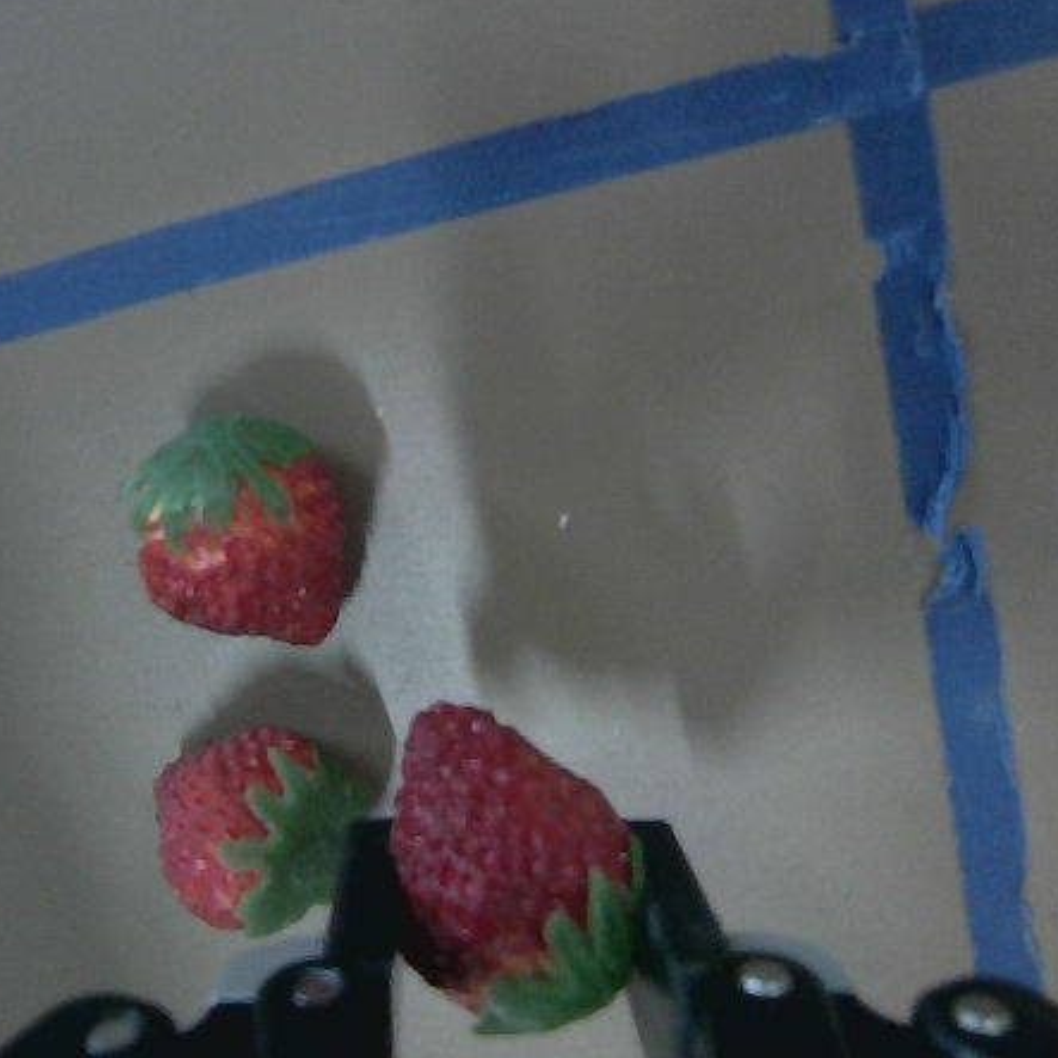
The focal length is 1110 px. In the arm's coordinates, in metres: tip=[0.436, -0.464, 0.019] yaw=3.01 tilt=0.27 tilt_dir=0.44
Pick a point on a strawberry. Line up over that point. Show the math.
Strawberry: pixel (237, 500)
Where the gripper would land: (508, 890)
Gap right in the picture ≈ -0.036 m
Gap up in the picture ≈ 0.059 m
Picture right, in the arm's axes = (cos(yaw), sin(yaw)) = (cos(3.01), sin(3.01)) = (-0.991, 0.131)
Picture up, in the arm's axes = (-sin(yaw), cos(yaw)) = (-0.131, -0.991)
Move = gap right * picture right + gap up * picture up = -0.036 * (-0.991, 0.131) + 0.059 * (-0.131, -0.991) = (0.028, -0.063) m
New position = tip + move = (0.436, -0.464) + (0.028, -0.063) = (0.464, -0.527) m
Length of the move = sqrt(0.028^2 + (-0.063)^2) = 0.069 m
Lined up to begin with (within 0.02 m)? 0.069 >= 0.02, so no
